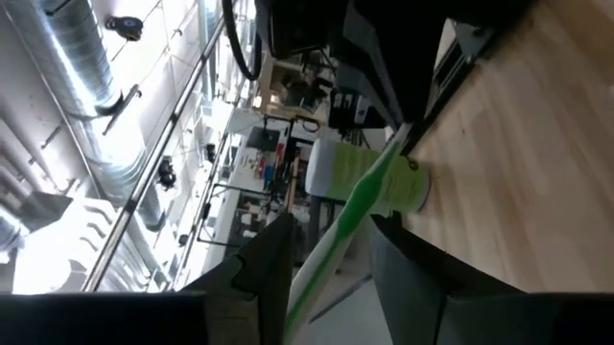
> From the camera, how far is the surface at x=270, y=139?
Somewhere near 3.88 meters.
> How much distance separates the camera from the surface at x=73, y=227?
Close to 2.21 meters.
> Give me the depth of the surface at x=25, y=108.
About 2.13 meters.
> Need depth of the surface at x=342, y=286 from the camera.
Depth: 3.34 meters.
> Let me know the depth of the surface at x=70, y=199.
2.19 meters from the camera.
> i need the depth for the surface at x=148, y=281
Maybe 3.71 meters.
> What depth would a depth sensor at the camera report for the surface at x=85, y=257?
Maybe 2.39 meters.
